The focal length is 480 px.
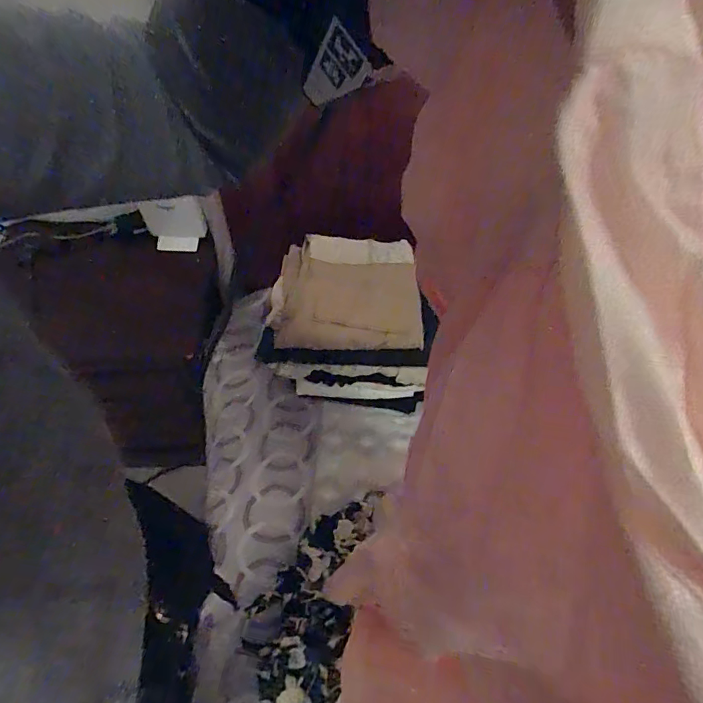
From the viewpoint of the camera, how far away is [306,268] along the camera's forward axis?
82.3 centimetres

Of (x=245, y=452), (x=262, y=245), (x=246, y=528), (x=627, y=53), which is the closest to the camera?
(x=627, y=53)

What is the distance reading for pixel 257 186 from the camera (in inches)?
35.93

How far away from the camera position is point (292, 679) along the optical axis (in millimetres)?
668

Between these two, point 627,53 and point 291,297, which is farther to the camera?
point 291,297

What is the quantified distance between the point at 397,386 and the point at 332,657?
16.97 inches

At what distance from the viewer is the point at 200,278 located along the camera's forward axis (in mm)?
1036

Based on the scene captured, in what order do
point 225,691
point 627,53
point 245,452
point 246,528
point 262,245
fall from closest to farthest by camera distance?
1. point 627,53
2. point 225,691
3. point 246,528
4. point 245,452
5. point 262,245

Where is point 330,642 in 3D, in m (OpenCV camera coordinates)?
(-0.029, 0.402, 0.687)

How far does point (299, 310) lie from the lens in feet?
2.62

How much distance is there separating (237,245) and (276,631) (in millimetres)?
698

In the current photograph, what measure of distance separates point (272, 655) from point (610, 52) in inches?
30.68

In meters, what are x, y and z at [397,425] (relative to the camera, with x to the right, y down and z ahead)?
(0.084, 0.133, 0.882)

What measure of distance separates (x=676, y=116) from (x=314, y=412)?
850 mm

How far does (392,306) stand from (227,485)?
1.384ft

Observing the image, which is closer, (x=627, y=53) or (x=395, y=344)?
(x=627, y=53)

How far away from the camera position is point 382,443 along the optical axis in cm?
87.2

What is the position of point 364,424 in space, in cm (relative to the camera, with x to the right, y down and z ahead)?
(2.3, 13.3, 89.0)

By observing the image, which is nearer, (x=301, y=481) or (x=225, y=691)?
(x=225, y=691)

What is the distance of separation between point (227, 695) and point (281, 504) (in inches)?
10.12

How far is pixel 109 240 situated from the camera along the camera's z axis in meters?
1.03

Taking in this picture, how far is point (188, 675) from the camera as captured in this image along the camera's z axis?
69.7cm

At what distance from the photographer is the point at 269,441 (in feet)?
2.89
